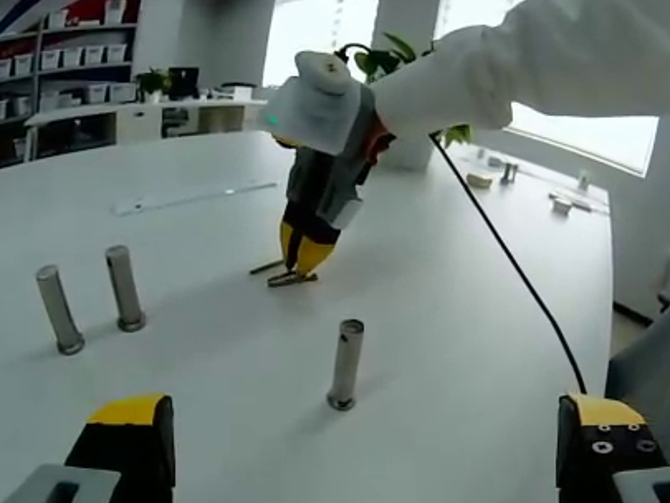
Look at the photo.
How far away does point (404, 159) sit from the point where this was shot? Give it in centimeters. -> 87 centimetres
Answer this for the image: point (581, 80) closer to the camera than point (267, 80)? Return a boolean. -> true
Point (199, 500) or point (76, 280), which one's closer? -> point (199, 500)
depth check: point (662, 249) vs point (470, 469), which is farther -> point (662, 249)
